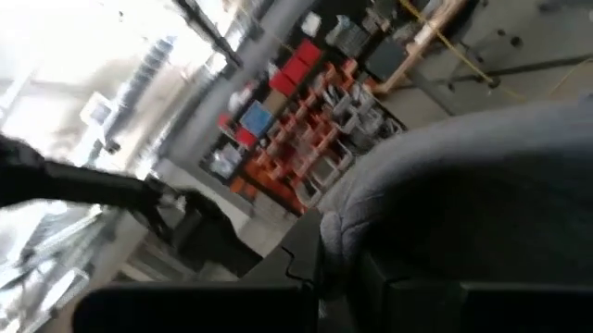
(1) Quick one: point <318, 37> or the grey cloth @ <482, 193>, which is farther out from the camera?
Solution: The more distant is point <318, 37>.
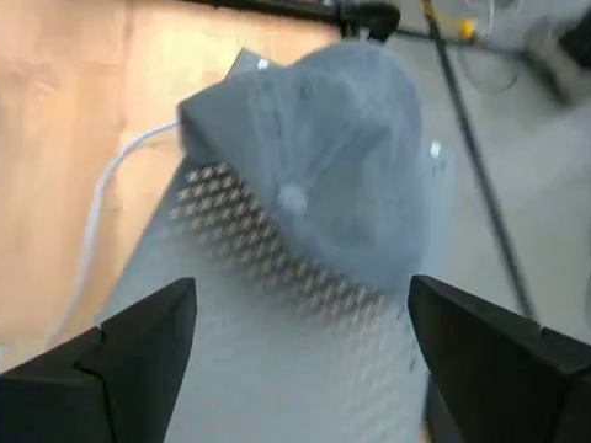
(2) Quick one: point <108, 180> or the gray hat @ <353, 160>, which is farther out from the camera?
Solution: The more distant is point <108, 180>.
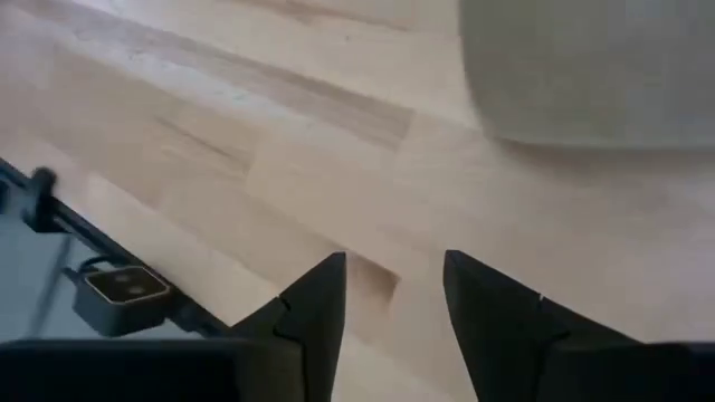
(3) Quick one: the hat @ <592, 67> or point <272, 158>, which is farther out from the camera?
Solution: The more distant is point <272, 158>.
